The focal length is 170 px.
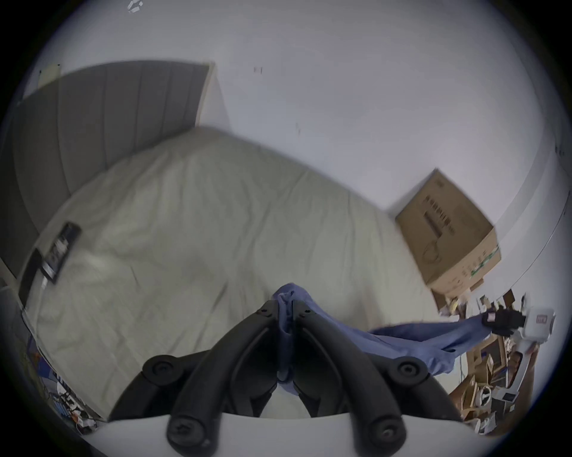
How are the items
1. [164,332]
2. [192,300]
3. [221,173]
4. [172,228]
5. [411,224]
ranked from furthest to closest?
1. [411,224]
2. [221,173]
3. [172,228]
4. [192,300]
5. [164,332]

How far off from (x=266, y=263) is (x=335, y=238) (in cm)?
28.9

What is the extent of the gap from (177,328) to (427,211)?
127.2cm

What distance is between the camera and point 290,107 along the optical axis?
29.85 inches

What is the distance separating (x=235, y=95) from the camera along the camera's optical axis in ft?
2.353

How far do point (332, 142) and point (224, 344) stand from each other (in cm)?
101.7

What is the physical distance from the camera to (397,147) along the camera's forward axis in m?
0.808

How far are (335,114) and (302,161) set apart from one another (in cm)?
34.1

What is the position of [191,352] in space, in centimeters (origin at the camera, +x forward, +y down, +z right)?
(20.1, 20.2, -15.6)

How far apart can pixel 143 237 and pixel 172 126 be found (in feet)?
2.116

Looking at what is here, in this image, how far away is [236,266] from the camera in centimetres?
35.2

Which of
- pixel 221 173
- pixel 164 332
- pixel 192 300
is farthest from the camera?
pixel 221 173

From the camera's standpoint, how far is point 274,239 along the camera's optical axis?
0.453m

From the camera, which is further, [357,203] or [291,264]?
[357,203]

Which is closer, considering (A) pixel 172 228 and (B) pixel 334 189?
(A) pixel 172 228

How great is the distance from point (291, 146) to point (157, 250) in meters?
0.868

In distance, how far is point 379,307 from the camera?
0.442 metres

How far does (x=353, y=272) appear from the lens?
0.500 meters

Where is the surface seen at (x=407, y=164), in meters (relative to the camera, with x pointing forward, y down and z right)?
(0.866, -0.419, 0.790)

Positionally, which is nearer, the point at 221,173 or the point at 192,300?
the point at 192,300

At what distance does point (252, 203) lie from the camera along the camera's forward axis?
517 mm

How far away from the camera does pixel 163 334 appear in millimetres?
196

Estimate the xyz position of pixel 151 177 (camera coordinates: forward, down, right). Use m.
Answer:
(0.399, -0.162, -0.417)
